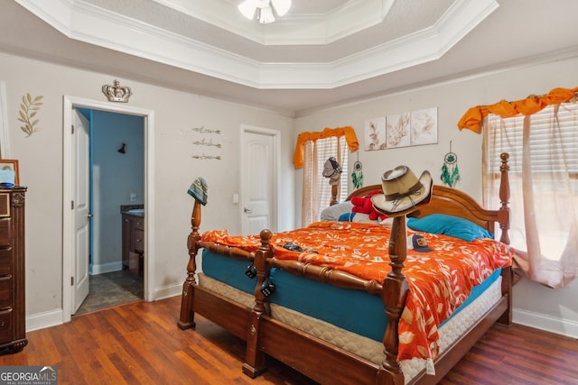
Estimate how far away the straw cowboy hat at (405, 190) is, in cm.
144.1
